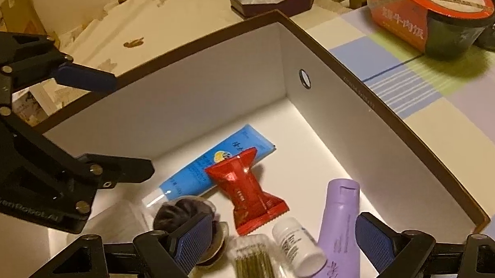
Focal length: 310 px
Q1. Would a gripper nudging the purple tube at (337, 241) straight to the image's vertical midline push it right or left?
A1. left

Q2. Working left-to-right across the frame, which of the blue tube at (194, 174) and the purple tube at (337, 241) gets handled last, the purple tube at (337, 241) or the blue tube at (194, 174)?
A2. the purple tube

